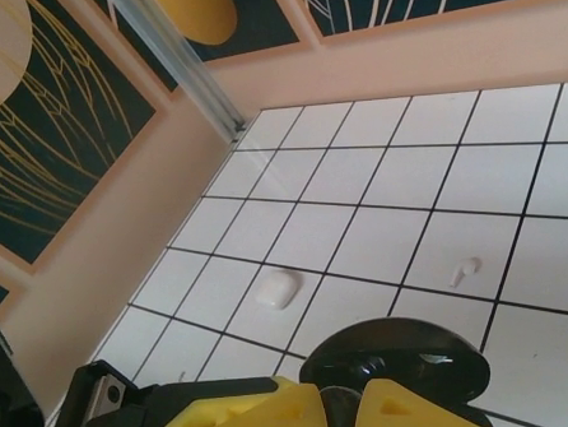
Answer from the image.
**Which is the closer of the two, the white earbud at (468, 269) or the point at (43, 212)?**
The white earbud at (468, 269).

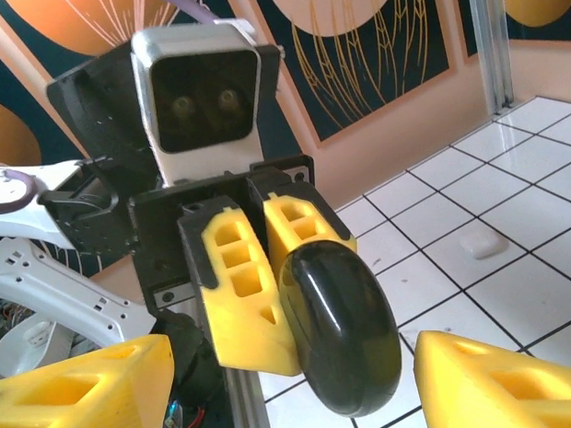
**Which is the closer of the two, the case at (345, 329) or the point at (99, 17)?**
The case at (345, 329).

